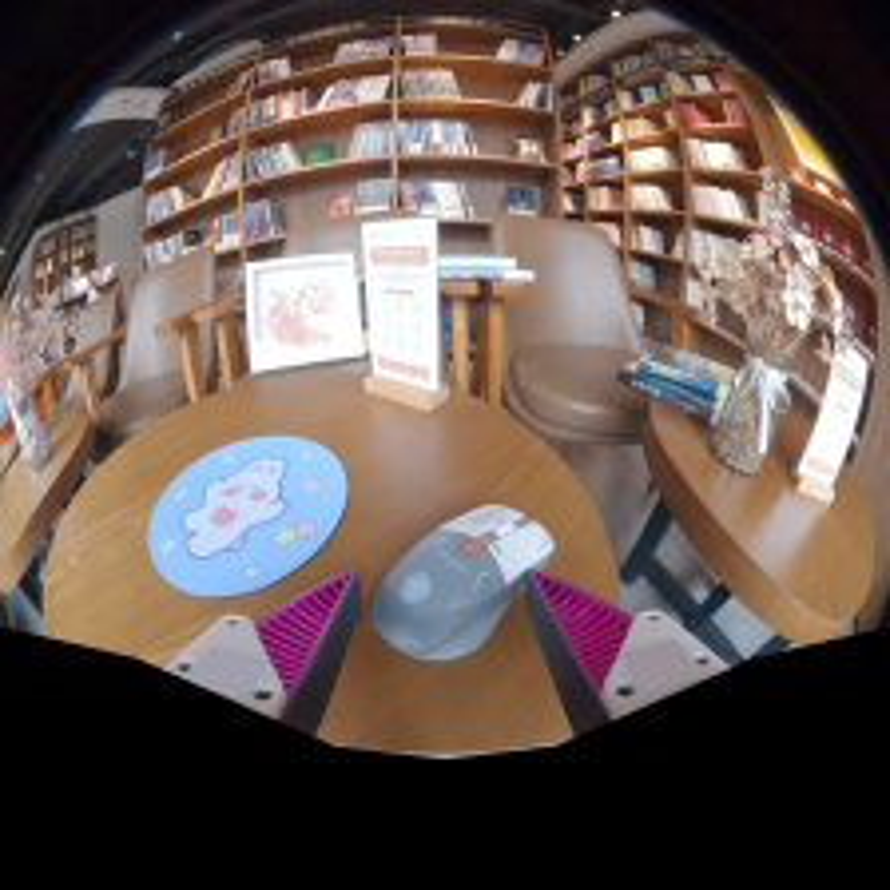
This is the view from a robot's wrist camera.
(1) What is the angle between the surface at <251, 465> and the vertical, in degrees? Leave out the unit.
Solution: 89
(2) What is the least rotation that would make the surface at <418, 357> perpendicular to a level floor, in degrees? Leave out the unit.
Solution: 0
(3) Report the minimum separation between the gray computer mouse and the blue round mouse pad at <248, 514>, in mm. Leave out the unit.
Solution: 67
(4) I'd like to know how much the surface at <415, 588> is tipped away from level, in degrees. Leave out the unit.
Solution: 23
